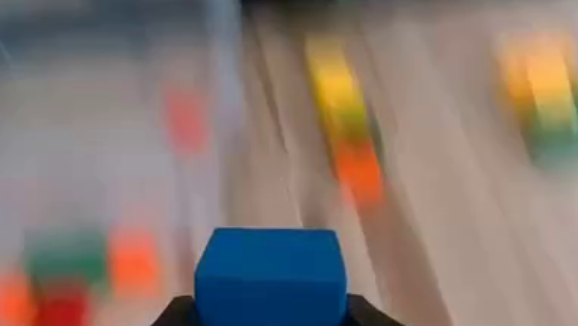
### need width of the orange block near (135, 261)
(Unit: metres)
0.040 metres

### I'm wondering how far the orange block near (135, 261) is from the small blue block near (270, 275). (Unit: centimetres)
30.2 centimetres

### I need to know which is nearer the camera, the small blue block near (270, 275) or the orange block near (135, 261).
The small blue block

